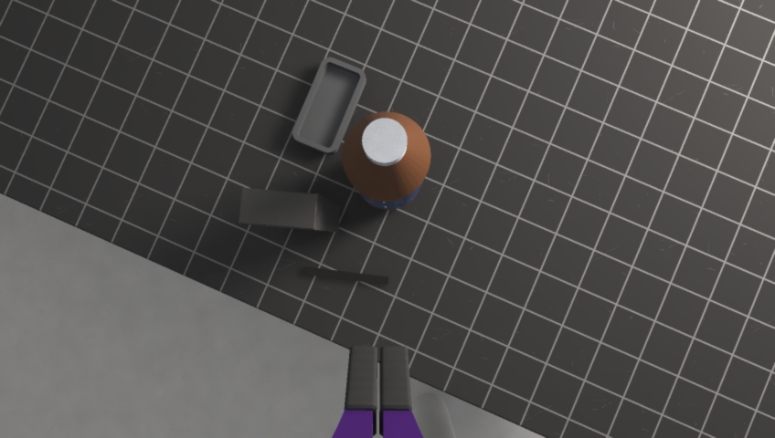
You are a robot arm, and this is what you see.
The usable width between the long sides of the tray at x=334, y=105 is 3.9 centimeters.
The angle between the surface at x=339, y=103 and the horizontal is 0°.
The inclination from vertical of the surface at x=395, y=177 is 32°.
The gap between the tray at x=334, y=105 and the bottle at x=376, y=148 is 2.6 centimeters.
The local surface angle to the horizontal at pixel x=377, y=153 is 0°.
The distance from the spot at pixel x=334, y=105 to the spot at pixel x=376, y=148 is 19.9 centimeters.
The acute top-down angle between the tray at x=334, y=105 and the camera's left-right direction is 68°.
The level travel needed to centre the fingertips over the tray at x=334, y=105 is 18.3 centimeters.
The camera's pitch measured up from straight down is 3°.
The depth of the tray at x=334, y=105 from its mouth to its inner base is 0.8 centimeters.
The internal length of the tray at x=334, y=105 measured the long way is 8.5 centimeters.
